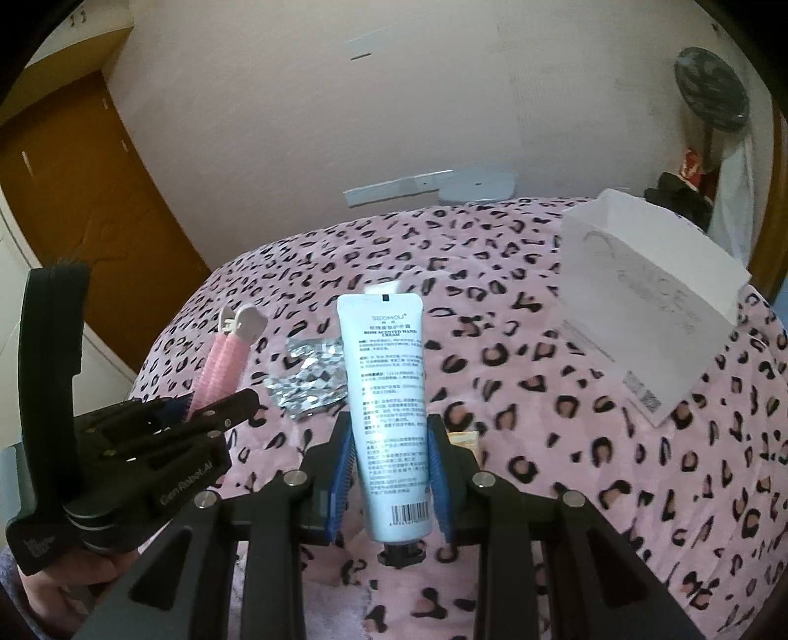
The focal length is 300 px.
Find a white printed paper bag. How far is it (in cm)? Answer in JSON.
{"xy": [614, 254], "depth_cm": 20.6}
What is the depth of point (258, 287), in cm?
66.5
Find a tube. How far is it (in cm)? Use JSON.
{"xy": [381, 327], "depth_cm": 12.0}
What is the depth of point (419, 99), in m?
0.905
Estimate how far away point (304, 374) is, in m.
0.361
